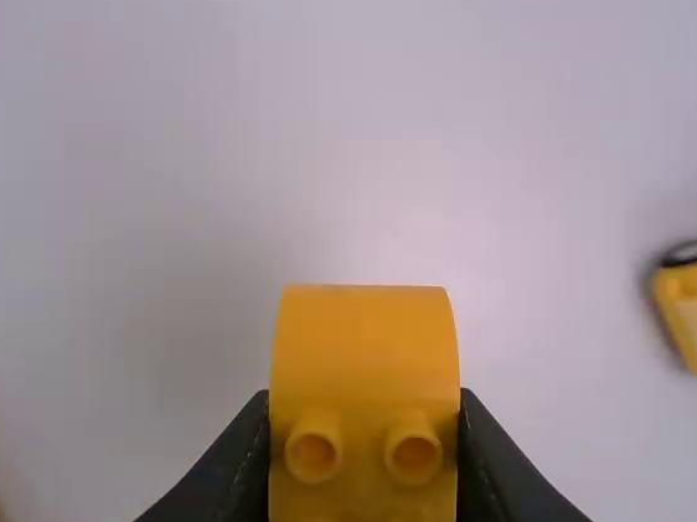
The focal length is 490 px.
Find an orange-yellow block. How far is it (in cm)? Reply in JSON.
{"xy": [365, 382], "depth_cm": 8.0}
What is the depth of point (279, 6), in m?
0.21
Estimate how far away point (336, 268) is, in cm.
21.1
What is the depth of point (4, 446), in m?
0.19
